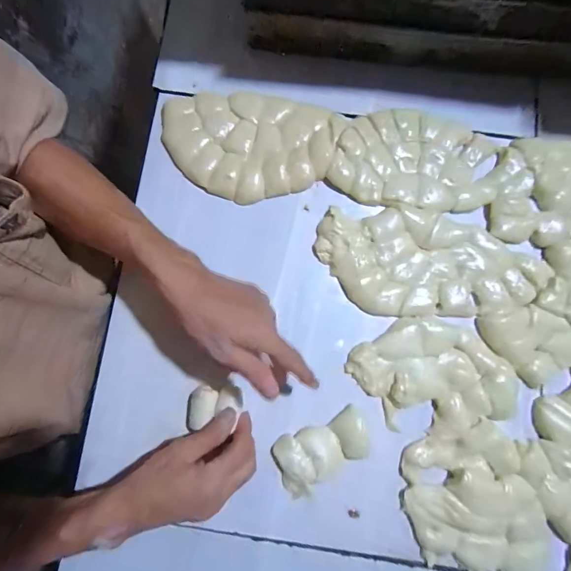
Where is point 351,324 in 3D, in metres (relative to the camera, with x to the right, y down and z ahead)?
(0.076, 0.045, 0.415)

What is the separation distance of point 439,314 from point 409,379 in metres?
0.083

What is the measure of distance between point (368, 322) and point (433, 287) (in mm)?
87

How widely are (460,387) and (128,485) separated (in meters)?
0.347

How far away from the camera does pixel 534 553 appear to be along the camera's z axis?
0.382 m

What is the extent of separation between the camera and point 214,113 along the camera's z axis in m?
0.428

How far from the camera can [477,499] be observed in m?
0.383

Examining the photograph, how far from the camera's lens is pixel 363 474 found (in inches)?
15.64

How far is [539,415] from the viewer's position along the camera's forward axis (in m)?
0.406

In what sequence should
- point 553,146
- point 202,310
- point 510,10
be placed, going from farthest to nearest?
point 553,146 → point 510,10 → point 202,310

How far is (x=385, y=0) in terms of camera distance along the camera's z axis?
38.0cm

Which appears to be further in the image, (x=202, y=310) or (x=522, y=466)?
(x=522, y=466)

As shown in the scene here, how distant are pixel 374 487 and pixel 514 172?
1.333 ft

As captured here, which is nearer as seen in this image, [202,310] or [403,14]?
[202,310]

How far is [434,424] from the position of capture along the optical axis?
399 mm

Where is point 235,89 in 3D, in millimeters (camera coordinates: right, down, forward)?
(-64, -250, 434)

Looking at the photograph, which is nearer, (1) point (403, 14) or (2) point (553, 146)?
(1) point (403, 14)

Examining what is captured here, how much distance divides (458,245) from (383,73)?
25.6 cm

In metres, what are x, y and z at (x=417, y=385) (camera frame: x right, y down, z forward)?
(0.144, 0.110, 0.400)

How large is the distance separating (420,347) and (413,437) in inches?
3.83

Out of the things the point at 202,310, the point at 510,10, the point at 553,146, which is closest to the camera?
the point at 202,310

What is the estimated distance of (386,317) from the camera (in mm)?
412

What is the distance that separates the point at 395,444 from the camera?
39.8 cm
